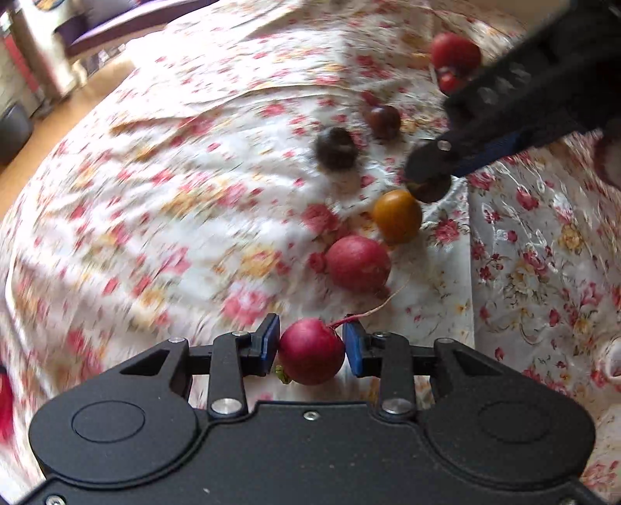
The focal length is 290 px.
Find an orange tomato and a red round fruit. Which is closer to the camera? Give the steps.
Orange tomato: at (398, 214), depth ~ 20.2 cm
Red round fruit: at (311, 351), depth ~ 12.5 cm
Comparison: 12.5 < 20.2
Closer: red round fruit
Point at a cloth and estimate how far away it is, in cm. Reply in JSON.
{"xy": [188, 213], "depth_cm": 21.9}
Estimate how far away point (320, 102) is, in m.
0.273
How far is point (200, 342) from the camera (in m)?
0.171
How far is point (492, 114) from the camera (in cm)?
7.3
